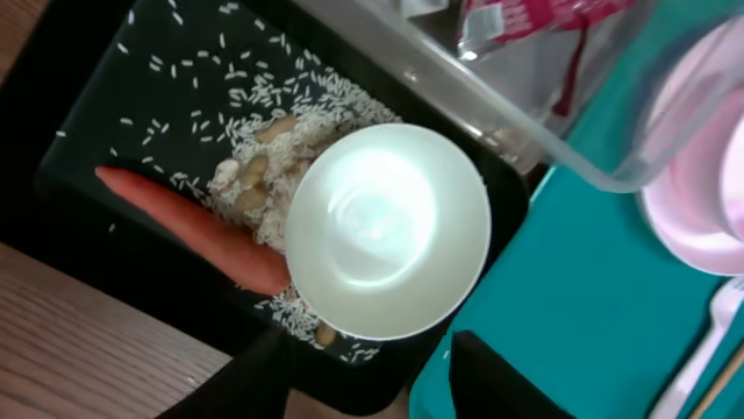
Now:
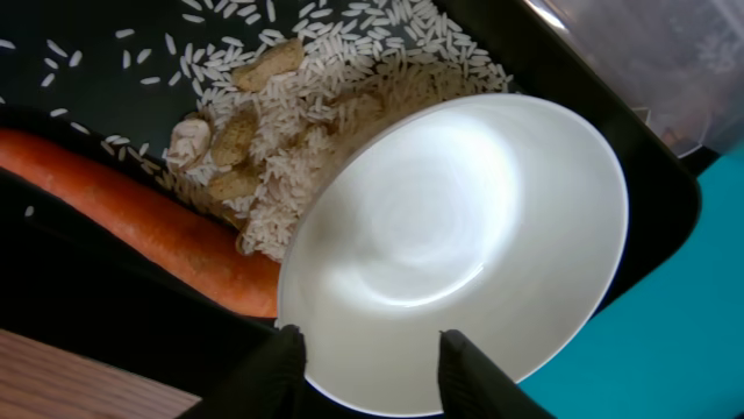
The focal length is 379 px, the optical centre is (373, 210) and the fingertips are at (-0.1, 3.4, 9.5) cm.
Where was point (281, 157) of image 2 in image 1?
[283, 178]
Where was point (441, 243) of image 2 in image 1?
[388, 237]
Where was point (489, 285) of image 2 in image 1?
[424, 266]
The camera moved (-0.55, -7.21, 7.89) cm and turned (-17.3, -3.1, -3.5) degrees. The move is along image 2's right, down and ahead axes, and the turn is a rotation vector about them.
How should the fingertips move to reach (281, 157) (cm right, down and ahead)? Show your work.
In image 1: (283, 178)
Lens distortion: small
With the camera's turn undone = (283, 178) rotated by (17.3, 3.1, 3.5) degrees = (304, 52)
Shift in y = 52 - 157 = -105 px
Pixels from centre = 52 - 210 = -158 px
Depth = (focal length * move down - pixels from centre * move ahead) / shift = (379 * (-7.21) - (-158) * 7.89) / (-105) = (-2732.59 - (-1246.62)) / (-105) = -1485.97 / (-105) = 14.2 cm
Right of the camera = (x - centre x) * depth / focal length = (281 - 373) * 14.2 / 379 = -3.4 cm
Down from the camera = (y - centre y) * depth / focal length = (157 - 210) * 14.2 / 379 = -2.0 cm
Offset = (right, down, depth) - fingertips = (-3.4, -2.0, 14.2) - (-0.1, 3.4, 9.5) = (-3.3, -5.4, 4.7) cm
Would closing now pinch that exact spot? no
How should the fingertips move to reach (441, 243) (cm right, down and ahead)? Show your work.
In image 1: (388, 237)
Lens distortion: small
With the camera's turn undone = (388, 237) rotated by (17.3, 3.1, 3.5) degrees = (411, 122)
Shift in y = 122 - 243 = -121 px
Pixels from centre = 122 - 210 = -88 px
Depth = (focal length * move down - pixels from centre * move ahead) / shift = (379 * (-7.21) - (-88) * 7.89) / (-121) = (-2732.59 - (-694.32)) / (-121) = -2038.27 / (-121) = 16.8 cm
Right of the camera = (x - centre x) * depth / focal length = (441 - 373) * 16.8 / 379 = 3.0 cm
Down from the camera = (y - centre y) * depth / focal length = (243 - 210) * 16.8 / 379 = 1.5 cm
Offset = (right, down, depth) - fingertips = (3.0, 1.5, 16.8) - (-0.1, 3.4, 9.5) = (3.1, -1.9, 7.3) cm
Would closing now pinch that exact spot? no
